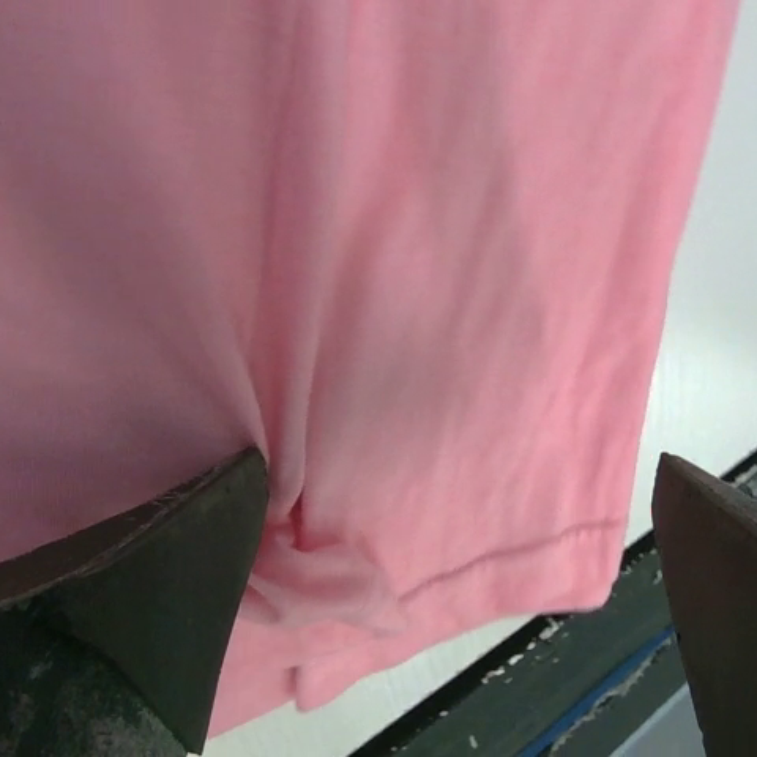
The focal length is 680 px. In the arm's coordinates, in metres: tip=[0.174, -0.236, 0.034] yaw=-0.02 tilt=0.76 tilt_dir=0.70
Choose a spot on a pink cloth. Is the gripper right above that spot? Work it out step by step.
Pink cloth: pixel (185, 229)
Going straight down, the gripper lands at: (409, 432)
Offset right in the picture ~ -0.043 m
Offset up in the picture ~ 0.051 m
Picture right, in the arm's axes = (cos(yaw), sin(yaw)) = (cos(-0.02), sin(-0.02)) = (1.000, -0.020)
Picture up, in the arm's axes = (-sin(yaw), cos(yaw)) = (0.020, 1.000)
Move = offset right * picture right + offset up * picture up = -0.043 * (1.000, -0.020) + 0.051 * (0.020, 1.000) = (-0.042, 0.052) m
Goal = tip + move = (0.174, -0.236) + (-0.042, 0.052) = (0.132, -0.184) m
Length of the move = sqrt((-0.042)**2 + 0.052**2) = 0.067 m
Lined up (within 0.02 m)? 0.067 >= 0.02, so no
